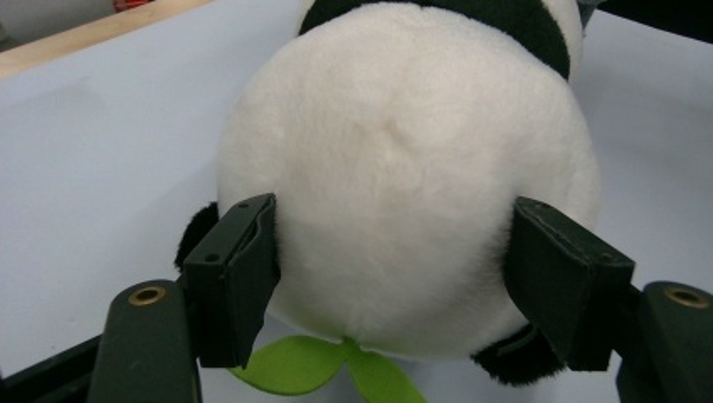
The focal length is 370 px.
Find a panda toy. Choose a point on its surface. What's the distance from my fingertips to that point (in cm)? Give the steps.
Where the fingertips would meet: pixel (387, 225), depth ≈ 11.4 cm
Panda toy: pixel (407, 121), depth ≈ 10.4 cm
Ahead = object depth − fingertip depth = 10.4 − 11.4 = -1.0 cm
Right of the fingertips ≈ 0.5 cm
Down from the fingertips ≈ -3.0 cm
Total distance = √(ahead² + right² + down²) = √((-1.0)² + 0.5² + (-3.0)²) = 3.2 cm
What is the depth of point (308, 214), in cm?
9.6
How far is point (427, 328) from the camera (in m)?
0.114
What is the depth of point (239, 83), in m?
0.268
